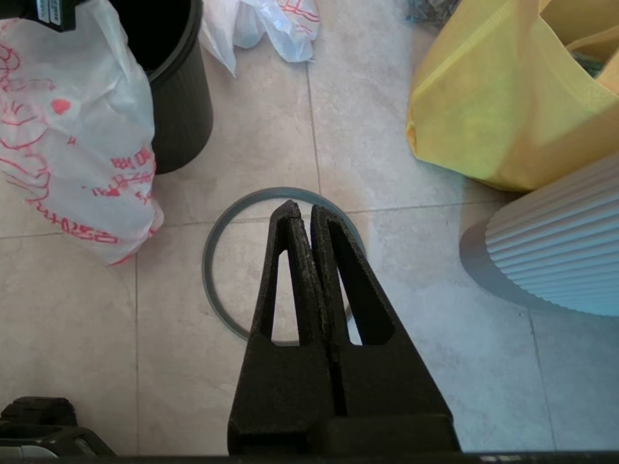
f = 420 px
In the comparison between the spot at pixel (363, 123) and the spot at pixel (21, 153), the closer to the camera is the spot at pixel (21, 153).
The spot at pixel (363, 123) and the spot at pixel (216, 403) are 0.509 metres apart.
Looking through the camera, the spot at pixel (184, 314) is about 0.632 metres away.
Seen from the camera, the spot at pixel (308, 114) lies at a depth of 0.712 metres.
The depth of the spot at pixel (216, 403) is 0.609 metres.
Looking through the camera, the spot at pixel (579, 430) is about 0.635 metres away.
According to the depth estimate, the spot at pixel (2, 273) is 0.623 metres from the camera.
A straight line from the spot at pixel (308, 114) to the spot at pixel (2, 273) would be 0.566 metres long.
